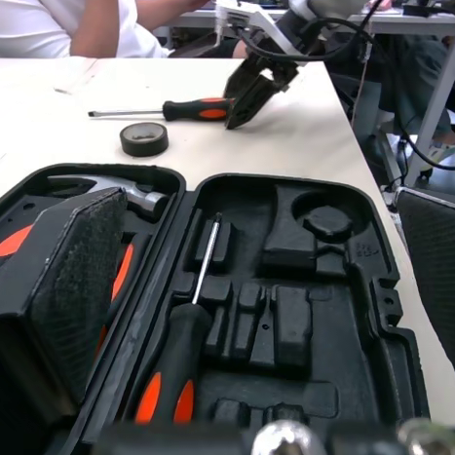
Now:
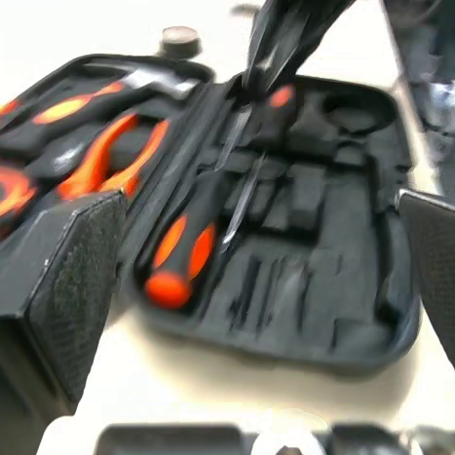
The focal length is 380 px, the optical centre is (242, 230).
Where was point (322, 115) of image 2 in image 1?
[297, 220]
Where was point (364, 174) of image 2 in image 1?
[349, 284]
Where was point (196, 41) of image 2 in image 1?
[164, 137]
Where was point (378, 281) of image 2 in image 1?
[381, 422]
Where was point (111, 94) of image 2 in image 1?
hidden
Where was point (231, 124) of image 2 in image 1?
[204, 237]
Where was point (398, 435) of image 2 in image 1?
on the gripper
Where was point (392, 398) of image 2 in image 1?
out of view
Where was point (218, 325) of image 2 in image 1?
out of view
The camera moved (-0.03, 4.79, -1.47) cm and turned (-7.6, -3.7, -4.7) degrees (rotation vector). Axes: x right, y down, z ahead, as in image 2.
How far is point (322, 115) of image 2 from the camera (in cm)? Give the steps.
Match in image 1: (297, 220)
Lens distortion: small
Corrected for the turn = (297, 220) rotated by (7.6, 3.7, 4.7) degrees = (326, 174)
Parallax in y = 174 - 115 = 59 px
Pixels from centre = 174 - 230 = -56 px
Depth = (focal length * move down - pixels from centre * move ahead) / parallax = (380 * 4.79 - (-56) * (-1.47)) / 59 = (1820.2 - 82.32) / 59 = 1737.88 / 59 = 29.5 cm
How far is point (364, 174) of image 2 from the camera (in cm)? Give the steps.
Match in image 1: (349, 284)
Lens distortion: small
Corrected for the turn = (349, 284) rotated by (7.6, 3.7, 4.7) degrees = (372, 243)
Parallax in y = 243 - 174 = 69 px
Pixels from centre = 243 - 230 = 13 px
Depth = (focal length * move down - pixels from centre * move ahead) / parallax = (380 * 4.79 - 13 * (-1.47)) / 69 = (1820.2 - (-19.11)) / 69 = 1839.31 / 69 = 26.7 cm
